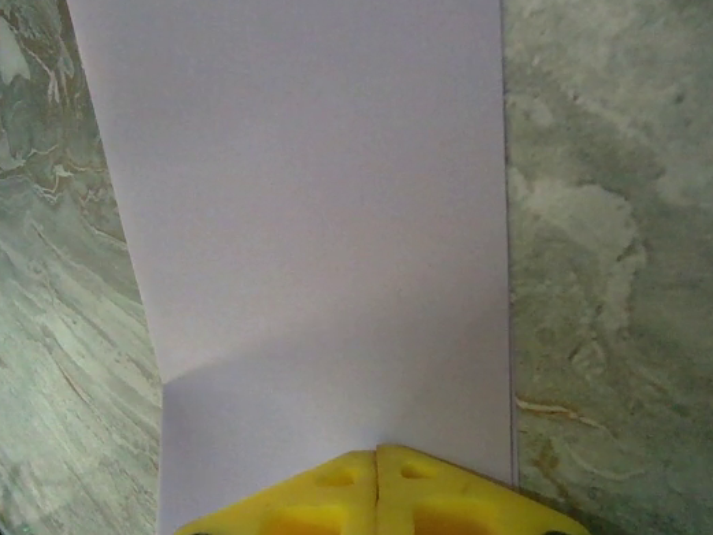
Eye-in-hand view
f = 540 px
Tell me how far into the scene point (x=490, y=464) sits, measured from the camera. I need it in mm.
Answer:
78
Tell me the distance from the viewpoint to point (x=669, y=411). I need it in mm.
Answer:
59
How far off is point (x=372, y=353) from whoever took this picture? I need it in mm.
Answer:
88
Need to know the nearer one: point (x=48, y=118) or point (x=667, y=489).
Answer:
point (x=667, y=489)
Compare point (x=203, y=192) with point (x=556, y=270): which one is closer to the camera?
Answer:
point (x=556, y=270)
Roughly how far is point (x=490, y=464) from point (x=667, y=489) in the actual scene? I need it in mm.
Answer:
24
